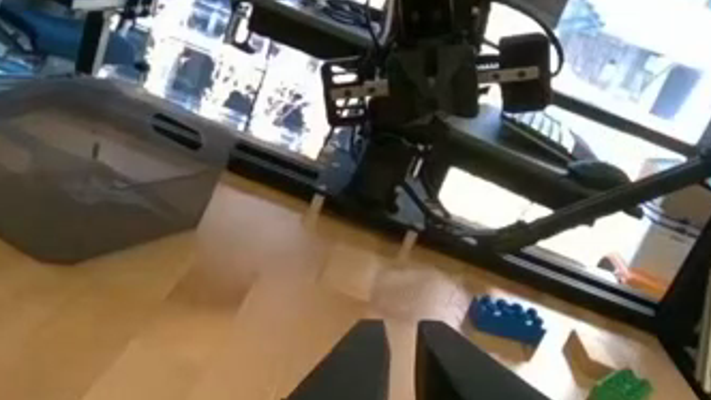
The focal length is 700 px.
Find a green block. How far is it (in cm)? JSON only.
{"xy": [619, 394], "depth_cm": 58.5}
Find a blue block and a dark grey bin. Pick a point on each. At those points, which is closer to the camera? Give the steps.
Blue block: at (500, 317), depth ≈ 64.6 cm
Dark grey bin: at (82, 163), depth ≈ 45.7 cm
Depths: 45.7 < 64.6
Answer: dark grey bin
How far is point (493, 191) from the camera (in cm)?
122.9
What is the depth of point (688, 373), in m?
0.725
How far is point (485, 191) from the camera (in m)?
1.227
